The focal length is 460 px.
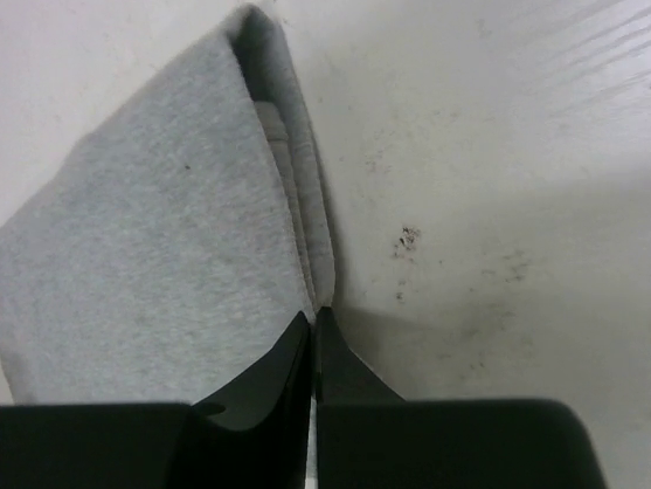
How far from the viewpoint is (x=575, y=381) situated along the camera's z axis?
117mm

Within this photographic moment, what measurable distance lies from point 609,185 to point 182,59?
0.151 m

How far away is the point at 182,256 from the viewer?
200 millimetres

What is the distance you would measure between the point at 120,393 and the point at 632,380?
25.1cm

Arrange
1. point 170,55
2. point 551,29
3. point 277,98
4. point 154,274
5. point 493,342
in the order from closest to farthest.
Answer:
point 551,29 < point 493,342 < point 277,98 < point 170,55 < point 154,274

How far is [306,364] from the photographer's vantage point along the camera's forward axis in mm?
97

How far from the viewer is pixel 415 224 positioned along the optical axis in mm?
136

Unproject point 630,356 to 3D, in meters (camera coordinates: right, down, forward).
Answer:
(0.074, 0.027, 0.108)

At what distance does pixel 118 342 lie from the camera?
25.0 centimetres

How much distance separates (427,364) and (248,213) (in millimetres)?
82

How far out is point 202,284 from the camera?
0.640 feet

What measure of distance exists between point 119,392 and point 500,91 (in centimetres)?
25.1

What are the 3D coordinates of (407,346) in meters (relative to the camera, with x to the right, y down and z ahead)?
(0.026, 0.033, 0.146)

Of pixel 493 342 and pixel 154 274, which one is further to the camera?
pixel 154 274

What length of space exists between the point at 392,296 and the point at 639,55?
0.288 ft

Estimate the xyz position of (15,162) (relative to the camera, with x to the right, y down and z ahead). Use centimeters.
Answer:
(-20.4, -5.4, 30.4)

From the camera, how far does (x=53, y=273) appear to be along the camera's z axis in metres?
0.279

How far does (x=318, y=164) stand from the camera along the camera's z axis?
0.154m

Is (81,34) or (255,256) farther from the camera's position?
(81,34)

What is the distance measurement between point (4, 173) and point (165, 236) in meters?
0.198

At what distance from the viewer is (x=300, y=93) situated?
0.500 feet

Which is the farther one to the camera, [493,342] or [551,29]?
[493,342]

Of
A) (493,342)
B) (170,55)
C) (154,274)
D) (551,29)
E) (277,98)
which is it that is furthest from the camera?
(154,274)
